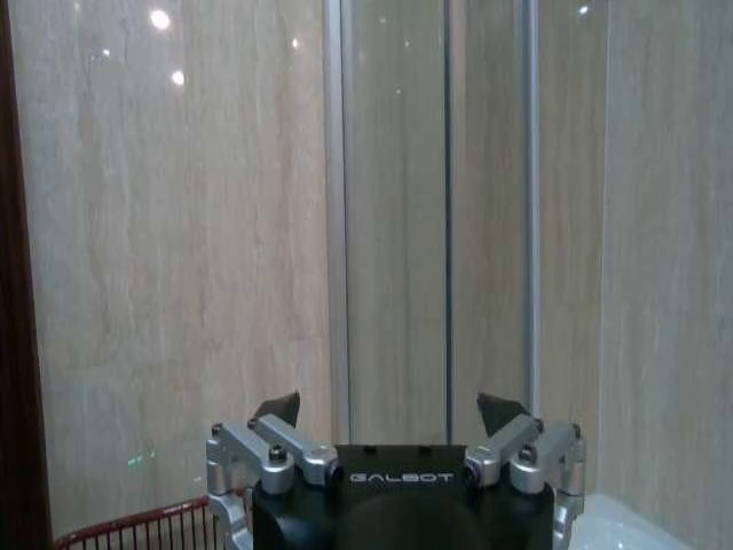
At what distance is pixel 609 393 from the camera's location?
43.48 inches

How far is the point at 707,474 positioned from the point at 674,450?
0.228ft

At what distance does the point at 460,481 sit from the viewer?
0.430ft

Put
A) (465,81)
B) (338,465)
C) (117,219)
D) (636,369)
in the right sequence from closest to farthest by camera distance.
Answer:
(338,465) < (465,81) < (117,219) < (636,369)

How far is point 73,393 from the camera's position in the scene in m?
0.646

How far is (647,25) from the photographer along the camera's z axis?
3.318ft

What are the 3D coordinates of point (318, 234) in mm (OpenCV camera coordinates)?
(-112, -71, 794)

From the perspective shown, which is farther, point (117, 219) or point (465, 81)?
point (117, 219)

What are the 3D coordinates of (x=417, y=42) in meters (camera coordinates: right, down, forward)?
(0.064, -0.246, 0.518)

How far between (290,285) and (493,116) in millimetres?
497

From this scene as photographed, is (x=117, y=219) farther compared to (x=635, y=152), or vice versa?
(x=635, y=152)

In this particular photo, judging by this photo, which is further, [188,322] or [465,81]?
[188,322]

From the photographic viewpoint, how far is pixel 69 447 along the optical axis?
64.9cm

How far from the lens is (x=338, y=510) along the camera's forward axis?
12.1cm

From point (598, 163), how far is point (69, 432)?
4.513 feet

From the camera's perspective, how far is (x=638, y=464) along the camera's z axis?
40.68 inches

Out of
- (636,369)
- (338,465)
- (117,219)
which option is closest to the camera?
(338,465)

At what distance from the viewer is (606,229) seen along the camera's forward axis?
43.86 inches

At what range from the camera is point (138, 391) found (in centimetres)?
68.2

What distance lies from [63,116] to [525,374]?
76.7 centimetres

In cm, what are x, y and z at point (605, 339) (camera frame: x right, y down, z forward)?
(70.3, 13.8, 111.5)

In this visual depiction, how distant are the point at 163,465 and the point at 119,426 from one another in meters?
0.095

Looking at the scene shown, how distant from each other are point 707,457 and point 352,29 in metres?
1.113
